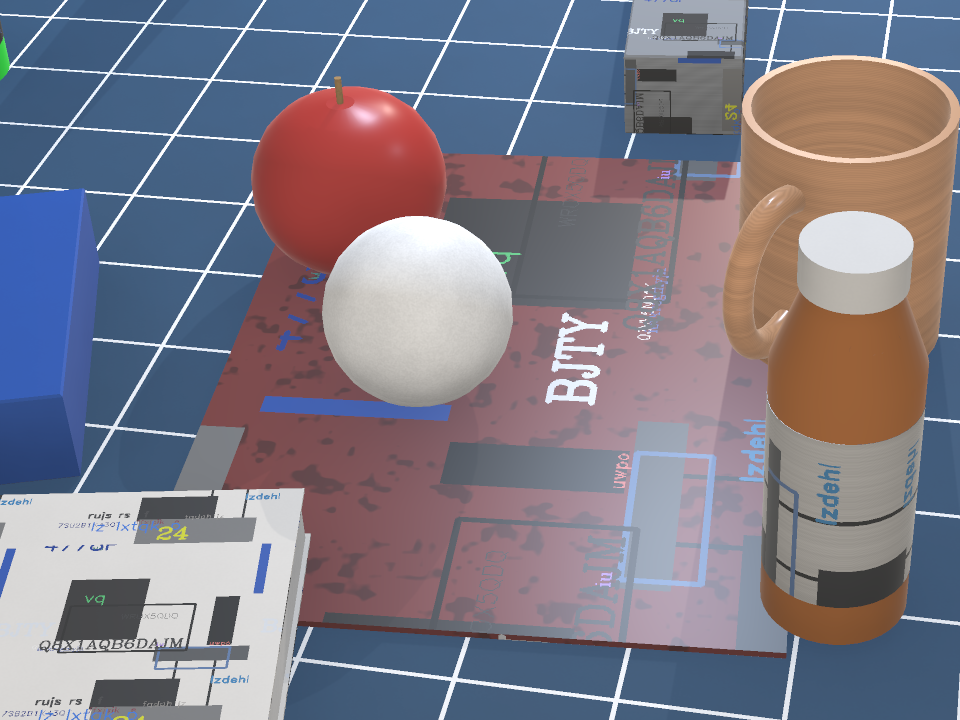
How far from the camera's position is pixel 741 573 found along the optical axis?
2.041ft

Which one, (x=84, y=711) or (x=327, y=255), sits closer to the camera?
(x=84, y=711)

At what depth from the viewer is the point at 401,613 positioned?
61.6 cm

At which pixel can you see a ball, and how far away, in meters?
(417,311), 0.655 meters

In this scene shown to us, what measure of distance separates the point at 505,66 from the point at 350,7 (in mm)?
97

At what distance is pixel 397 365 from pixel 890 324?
0.18m

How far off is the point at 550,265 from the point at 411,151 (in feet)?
0.24

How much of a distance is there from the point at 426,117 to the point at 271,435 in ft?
0.72

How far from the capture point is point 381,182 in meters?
0.72

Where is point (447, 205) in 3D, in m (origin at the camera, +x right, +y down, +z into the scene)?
(-0.013, -0.061, 0.800)

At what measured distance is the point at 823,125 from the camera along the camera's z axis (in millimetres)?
711

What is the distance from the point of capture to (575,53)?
89.9 cm

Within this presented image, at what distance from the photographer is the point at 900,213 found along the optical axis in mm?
656

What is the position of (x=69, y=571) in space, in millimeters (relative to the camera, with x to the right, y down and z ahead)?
(-124, 64, 610)

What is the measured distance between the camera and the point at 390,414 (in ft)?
2.28

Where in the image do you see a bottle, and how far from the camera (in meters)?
[843, 435], 0.548 meters

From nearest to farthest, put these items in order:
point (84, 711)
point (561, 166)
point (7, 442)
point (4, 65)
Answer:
point (84, 711), point (7, 442), point (561, 166), point (4, 65)

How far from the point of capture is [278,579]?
23.72 inches

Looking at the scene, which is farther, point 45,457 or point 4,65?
point 4,65
